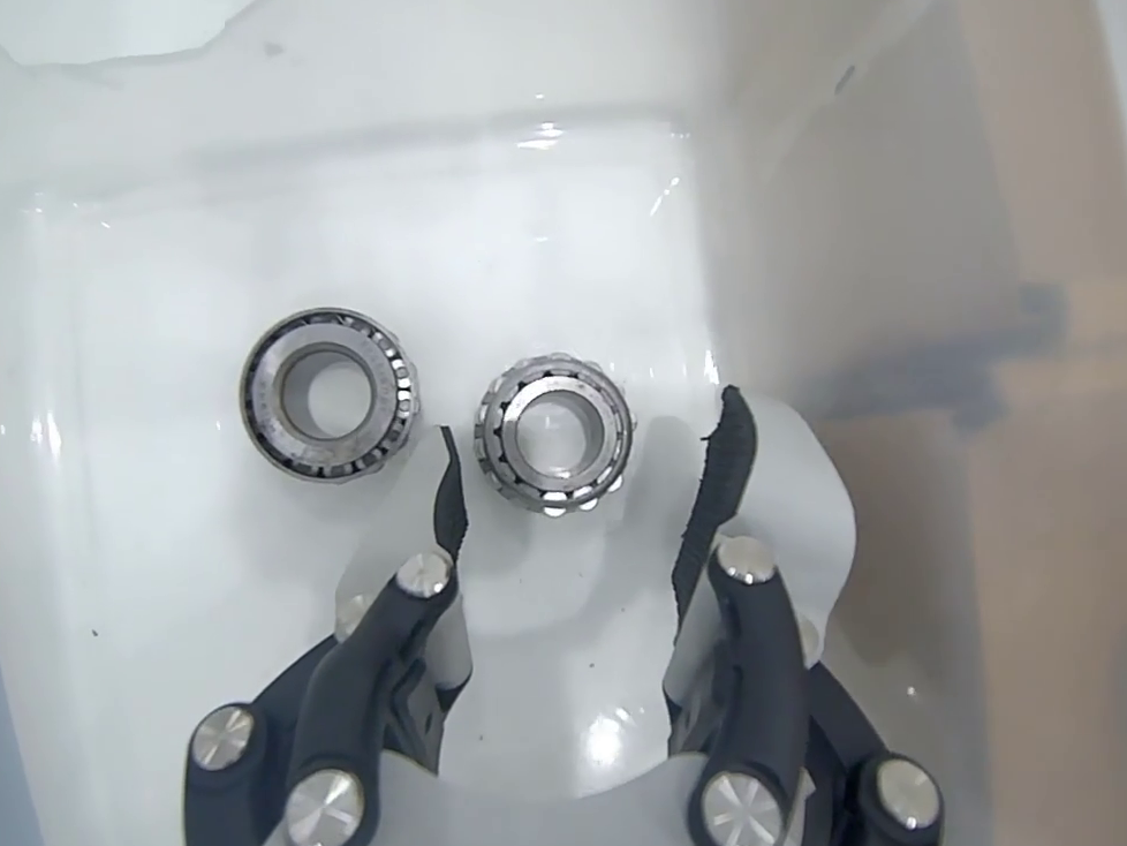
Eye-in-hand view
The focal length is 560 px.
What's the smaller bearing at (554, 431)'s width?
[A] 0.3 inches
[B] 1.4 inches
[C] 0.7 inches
B
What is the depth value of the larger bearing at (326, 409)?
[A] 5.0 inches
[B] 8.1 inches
A
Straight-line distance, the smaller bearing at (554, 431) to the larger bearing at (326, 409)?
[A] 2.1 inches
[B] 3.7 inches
A
